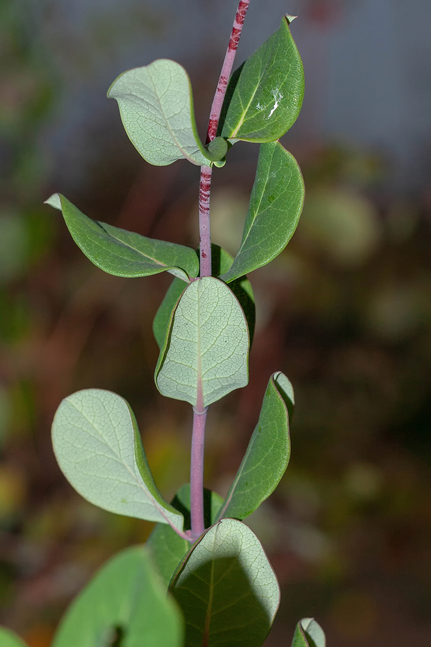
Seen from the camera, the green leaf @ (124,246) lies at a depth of 21 cm.
